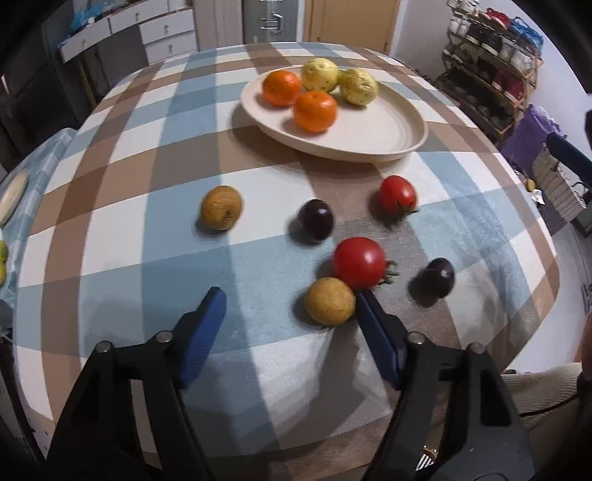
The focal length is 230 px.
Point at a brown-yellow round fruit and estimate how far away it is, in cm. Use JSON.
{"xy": [221, 212], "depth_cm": 13.1}
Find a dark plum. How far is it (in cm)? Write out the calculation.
Location: (315, 220)
Edge pixels: (311, 199), (320, 243)
Size in pixels = sqrt((320 - 311)**2 + (243 - 199)**2) = 45 px
Physical size ~ 2.7 cm
Distance = focal length * physical size / size in pixels = 230 * 2.7 / 45 = 13.8 cm
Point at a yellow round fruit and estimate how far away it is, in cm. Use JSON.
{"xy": [329, 300], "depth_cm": 10.6}
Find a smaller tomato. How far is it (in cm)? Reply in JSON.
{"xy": [398, 194], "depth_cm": 14.2}
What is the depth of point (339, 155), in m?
0.16
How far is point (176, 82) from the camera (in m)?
0.28
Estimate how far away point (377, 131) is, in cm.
21.4
